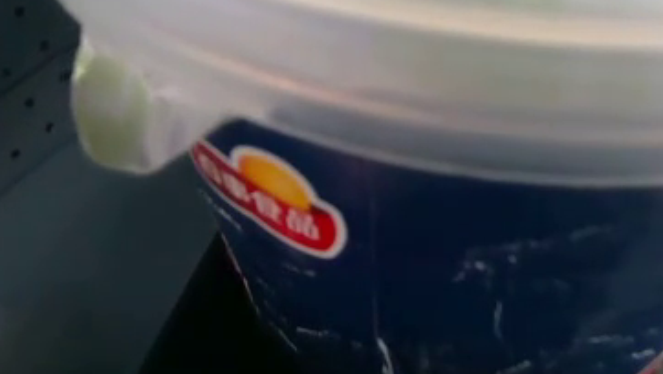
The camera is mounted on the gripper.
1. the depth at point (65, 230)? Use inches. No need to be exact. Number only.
14
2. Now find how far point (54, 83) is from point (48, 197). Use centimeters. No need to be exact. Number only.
7
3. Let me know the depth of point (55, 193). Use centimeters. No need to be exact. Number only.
37
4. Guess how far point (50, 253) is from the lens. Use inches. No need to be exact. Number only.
14
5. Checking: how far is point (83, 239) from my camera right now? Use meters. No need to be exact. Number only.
0.35
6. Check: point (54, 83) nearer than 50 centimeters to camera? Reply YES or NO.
YES
